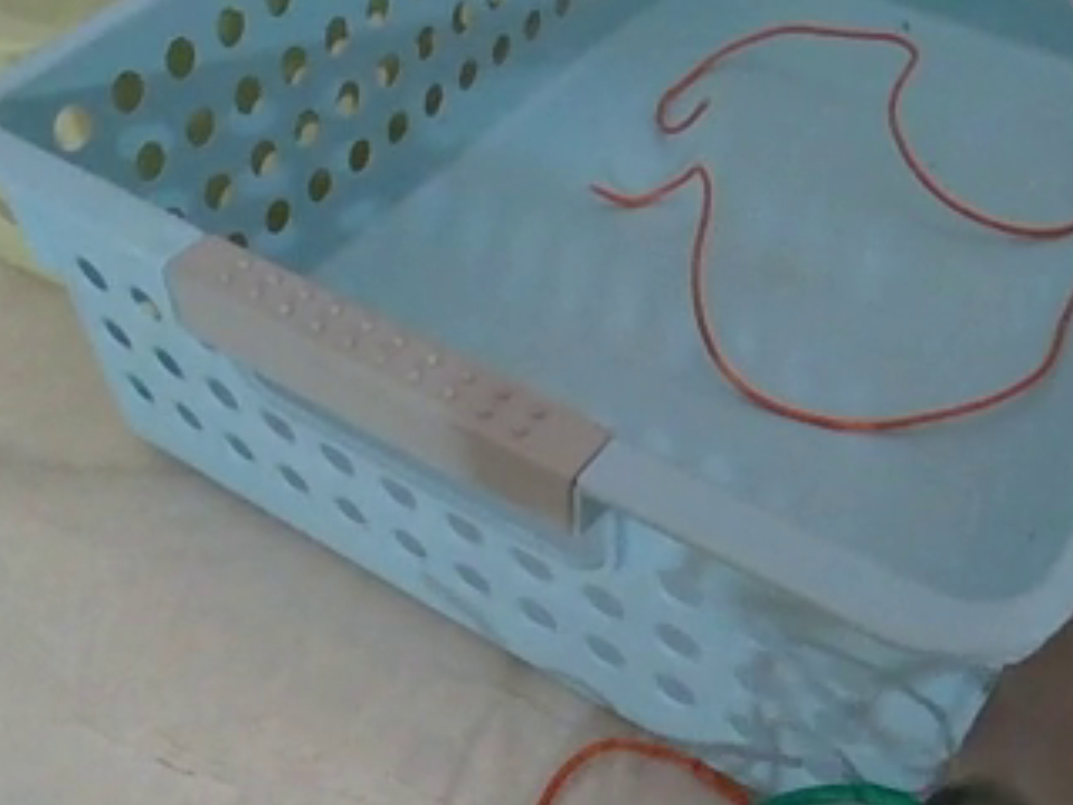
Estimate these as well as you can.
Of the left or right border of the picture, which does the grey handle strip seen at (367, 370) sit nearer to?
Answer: Left
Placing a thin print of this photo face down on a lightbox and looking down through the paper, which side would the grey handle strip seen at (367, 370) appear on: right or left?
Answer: Right
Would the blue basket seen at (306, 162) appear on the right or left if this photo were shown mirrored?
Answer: Right
